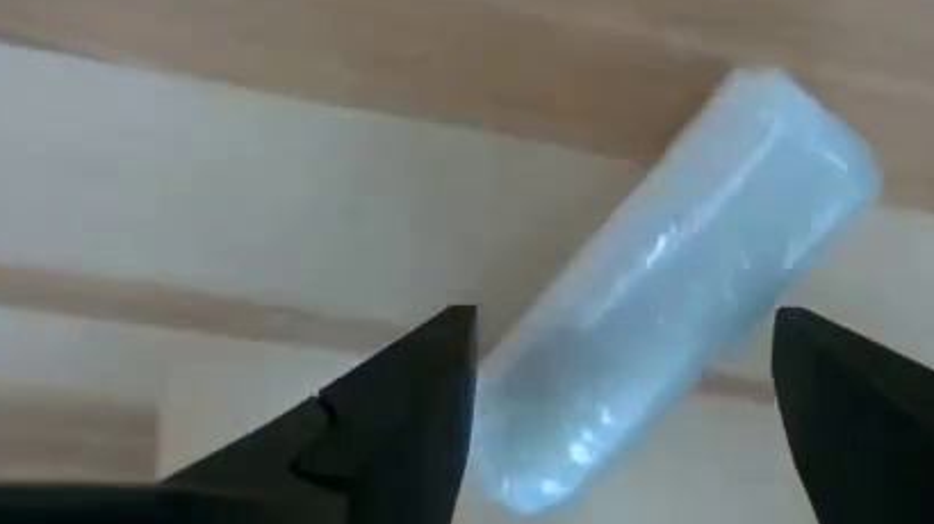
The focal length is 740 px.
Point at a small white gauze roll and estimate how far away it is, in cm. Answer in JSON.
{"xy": [670, 288], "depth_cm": 11.6}
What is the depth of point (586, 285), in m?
0.119
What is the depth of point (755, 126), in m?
0.110
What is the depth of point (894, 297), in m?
0.144
